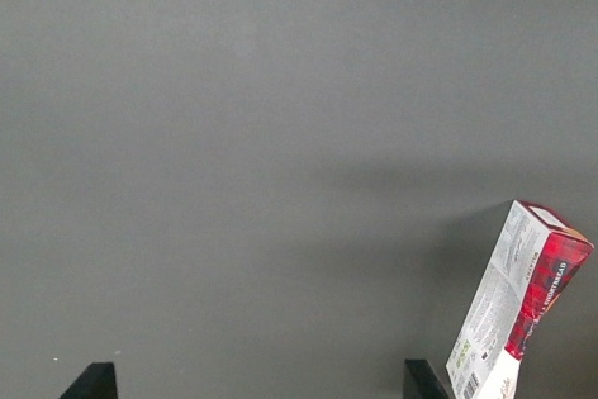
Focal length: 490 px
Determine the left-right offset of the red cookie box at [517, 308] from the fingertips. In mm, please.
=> right by 221 mm
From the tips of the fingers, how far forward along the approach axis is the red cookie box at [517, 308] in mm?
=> about 276 mm
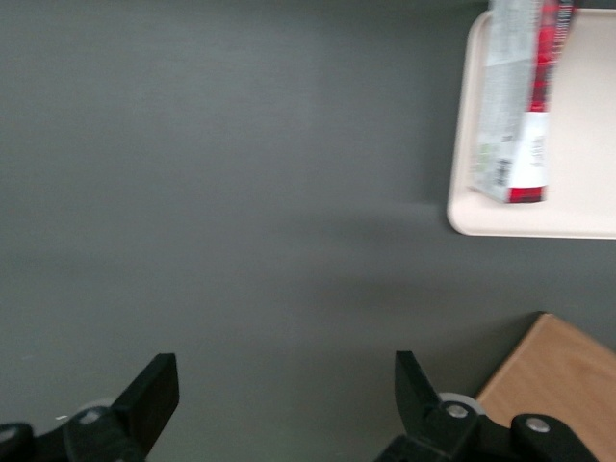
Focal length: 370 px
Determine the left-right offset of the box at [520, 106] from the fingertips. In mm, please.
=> right by 222 mm
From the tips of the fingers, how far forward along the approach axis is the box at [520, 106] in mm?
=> about 232 mm
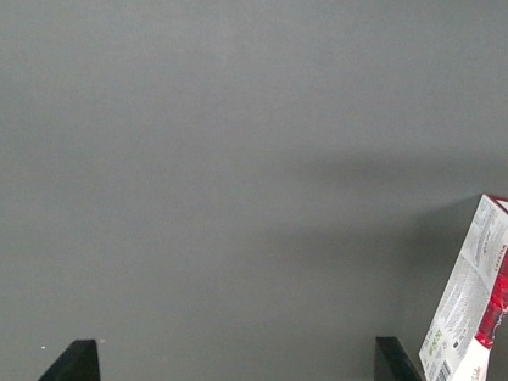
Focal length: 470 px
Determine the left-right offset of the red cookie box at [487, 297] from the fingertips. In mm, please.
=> right by 224 mm
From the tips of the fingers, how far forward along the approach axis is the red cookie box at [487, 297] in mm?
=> about 273 mm
